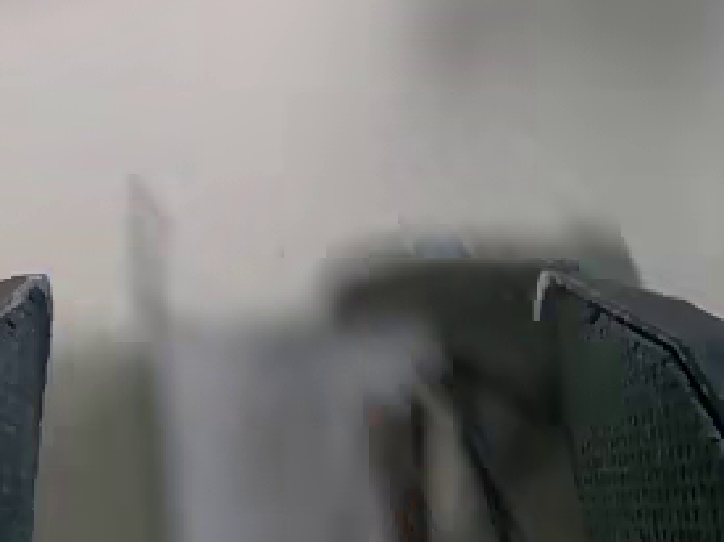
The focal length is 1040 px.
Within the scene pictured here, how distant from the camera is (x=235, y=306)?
0.213 m

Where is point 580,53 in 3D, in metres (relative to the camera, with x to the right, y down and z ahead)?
(0.053, -0.054, 0.266)

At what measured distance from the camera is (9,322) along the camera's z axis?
85 millimetres

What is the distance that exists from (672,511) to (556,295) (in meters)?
0.030

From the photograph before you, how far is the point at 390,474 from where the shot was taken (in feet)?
0.661

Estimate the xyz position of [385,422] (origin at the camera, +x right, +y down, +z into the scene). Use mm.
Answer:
(4, 29, 206)

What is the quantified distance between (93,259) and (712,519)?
160 mm

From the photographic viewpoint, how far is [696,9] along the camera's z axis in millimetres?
280

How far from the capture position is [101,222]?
0.218m

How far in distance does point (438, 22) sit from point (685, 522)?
0.665 ft

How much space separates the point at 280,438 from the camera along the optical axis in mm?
201

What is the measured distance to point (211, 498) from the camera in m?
0.192

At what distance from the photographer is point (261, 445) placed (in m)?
0.199

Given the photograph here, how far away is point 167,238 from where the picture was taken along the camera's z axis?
0.218 meters

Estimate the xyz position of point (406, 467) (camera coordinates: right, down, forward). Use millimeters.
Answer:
(8, 37, 203)
